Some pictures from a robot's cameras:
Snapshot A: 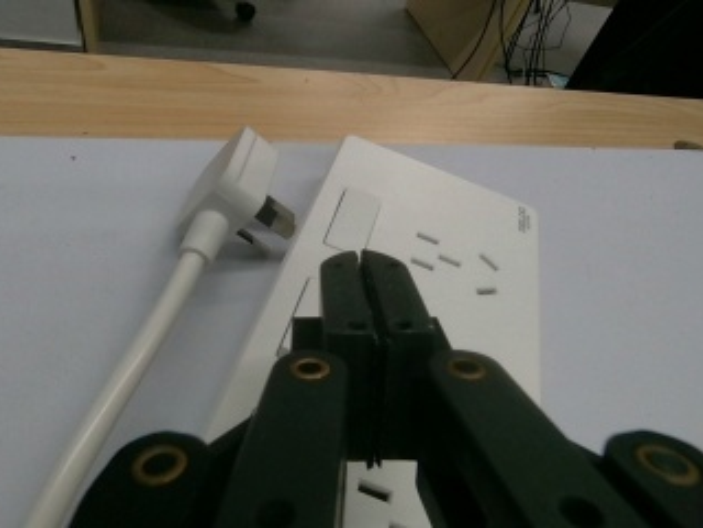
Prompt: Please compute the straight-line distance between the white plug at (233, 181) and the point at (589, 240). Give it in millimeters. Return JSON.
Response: {"answer_mm": 182}

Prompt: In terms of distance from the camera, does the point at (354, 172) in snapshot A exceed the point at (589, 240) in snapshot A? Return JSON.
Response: {"answer": false}

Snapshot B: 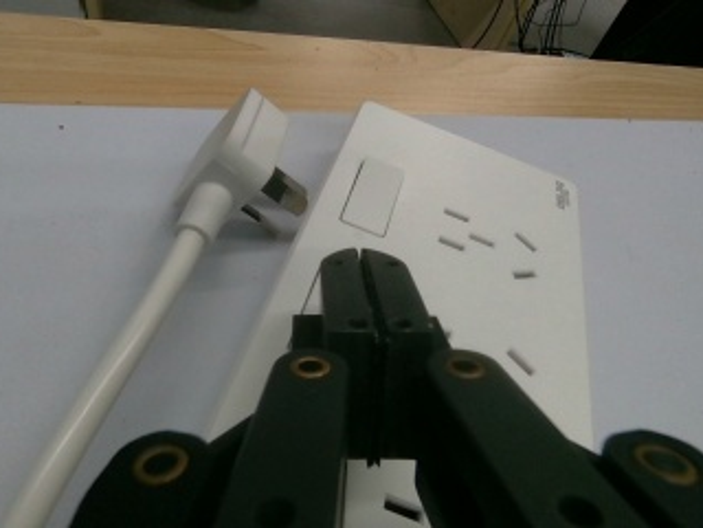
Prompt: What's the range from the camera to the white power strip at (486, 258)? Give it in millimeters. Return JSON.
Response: {"answer_mm": 145}

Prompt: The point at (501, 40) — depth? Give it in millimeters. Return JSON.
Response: {"answer_mm": 1525}

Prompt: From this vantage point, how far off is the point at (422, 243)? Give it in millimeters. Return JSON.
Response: {"answer_mm": 141}

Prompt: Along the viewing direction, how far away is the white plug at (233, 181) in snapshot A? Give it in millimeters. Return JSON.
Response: {"answer_mm": 147}

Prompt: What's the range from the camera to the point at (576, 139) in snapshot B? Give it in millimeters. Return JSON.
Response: {"answer_mm": 253}

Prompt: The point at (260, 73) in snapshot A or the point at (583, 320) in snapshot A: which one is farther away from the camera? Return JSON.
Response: {"answer": "point at (260, 73) in snapshot A"}

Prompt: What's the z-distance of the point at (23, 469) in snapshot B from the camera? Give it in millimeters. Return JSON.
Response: {"answer_mm": 99}

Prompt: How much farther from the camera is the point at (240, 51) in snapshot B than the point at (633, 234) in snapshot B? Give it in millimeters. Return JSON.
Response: {"answer_mm": 37}

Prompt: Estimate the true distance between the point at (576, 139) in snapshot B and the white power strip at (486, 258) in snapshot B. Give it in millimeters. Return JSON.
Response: {"answer_mm": 145}

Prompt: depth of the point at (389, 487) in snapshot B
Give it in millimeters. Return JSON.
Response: {"answer_mm": 95}

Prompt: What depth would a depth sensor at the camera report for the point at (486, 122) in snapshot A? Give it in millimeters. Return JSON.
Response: {"answer_mm": 334}

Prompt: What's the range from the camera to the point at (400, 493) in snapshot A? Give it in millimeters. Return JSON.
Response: {"answer_mm": 113}

